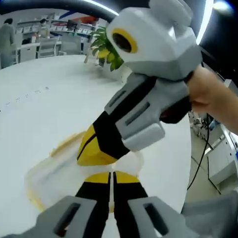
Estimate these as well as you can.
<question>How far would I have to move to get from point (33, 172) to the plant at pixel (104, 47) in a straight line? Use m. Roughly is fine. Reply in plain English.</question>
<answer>distance from point (33, 172) to the plant at pixel (104, 47) is roughly 0.54 m</answer>
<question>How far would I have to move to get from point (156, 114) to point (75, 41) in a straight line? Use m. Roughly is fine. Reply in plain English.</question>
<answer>distance from point (156, 114) to point (75, 41) is roughly 2.81 m</answer>
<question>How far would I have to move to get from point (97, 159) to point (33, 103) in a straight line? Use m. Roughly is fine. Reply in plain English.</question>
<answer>distance from point (97, 159) to point (33, 103) is roughly 0.31 m</answer>
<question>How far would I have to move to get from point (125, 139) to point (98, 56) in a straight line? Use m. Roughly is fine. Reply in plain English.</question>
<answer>distance from point (125, 139) to point (98, 56) is roughly 0.47 m</answer>
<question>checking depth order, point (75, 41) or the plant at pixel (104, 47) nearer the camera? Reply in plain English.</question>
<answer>Depth-wise, of point (75, 41) and the plant at pixel (104, 47), the nearer is the plant at pixel (104, 47).</answer>
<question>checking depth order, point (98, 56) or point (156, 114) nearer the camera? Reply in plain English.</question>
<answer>Of point (98, 56) and point (156, 114), the camera is closer to point (156, 114).</answer>
